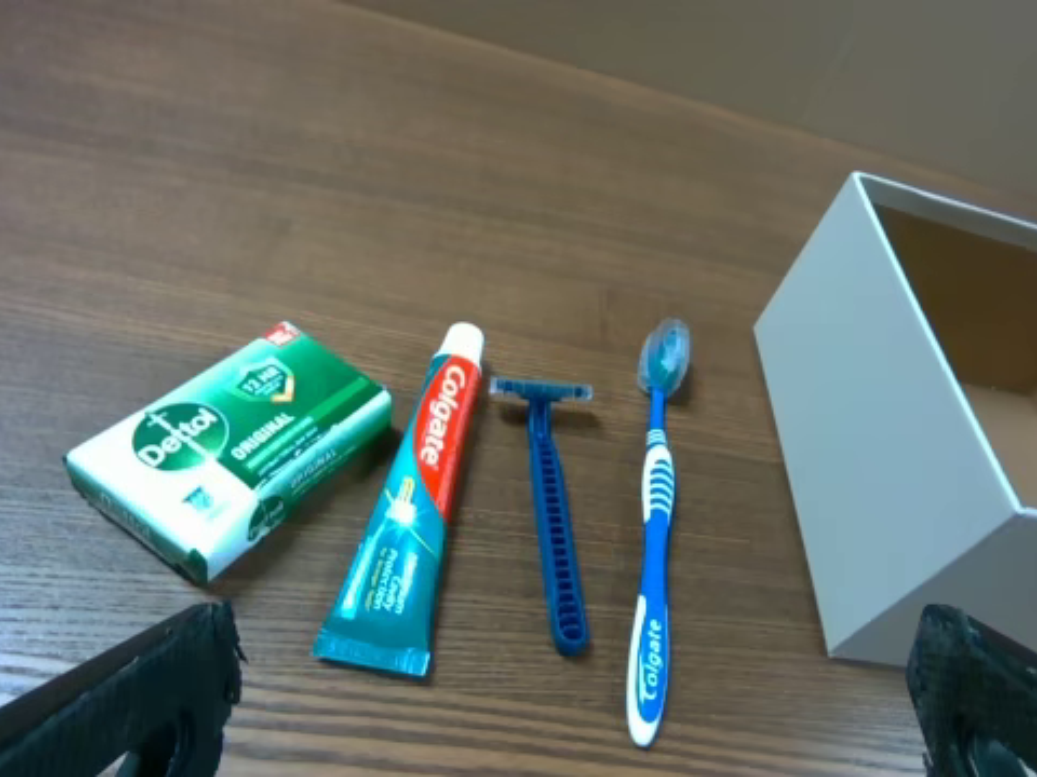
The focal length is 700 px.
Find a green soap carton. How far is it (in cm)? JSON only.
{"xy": [199, 471], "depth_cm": 21.4}
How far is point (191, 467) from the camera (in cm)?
21.4
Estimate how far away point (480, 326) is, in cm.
33.3
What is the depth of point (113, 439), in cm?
21.3
